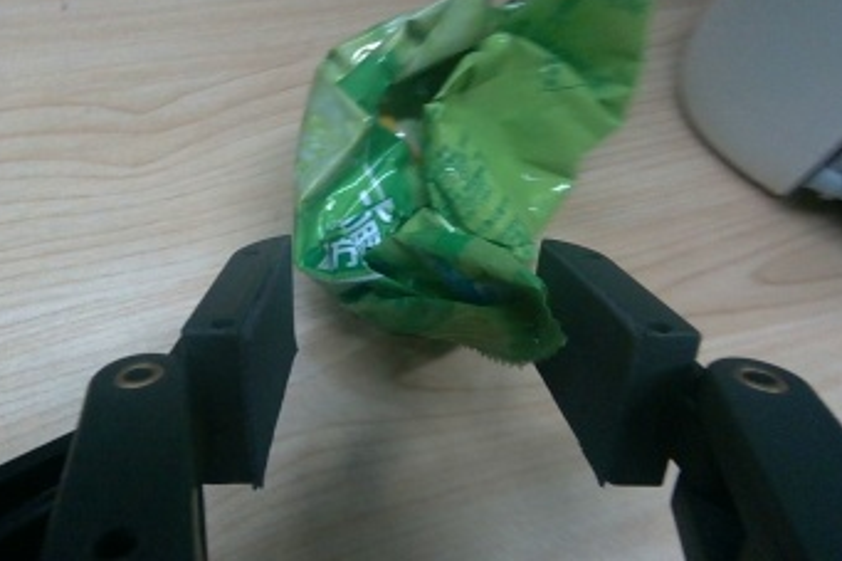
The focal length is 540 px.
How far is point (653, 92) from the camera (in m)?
0.208
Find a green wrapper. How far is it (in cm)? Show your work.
Location: (467, 97)
Edges: (405, 331), (494, 9)
Size in pixels = √((494 − 405)² + (331 − 9)²) = 334 px
Physical size ≈ 8.0 cm
Depth = focal length × physical size / size in pixels = 540 × 8.0 / 334 = 12.9 cm
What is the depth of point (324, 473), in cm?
12.6
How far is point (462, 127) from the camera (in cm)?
12.9
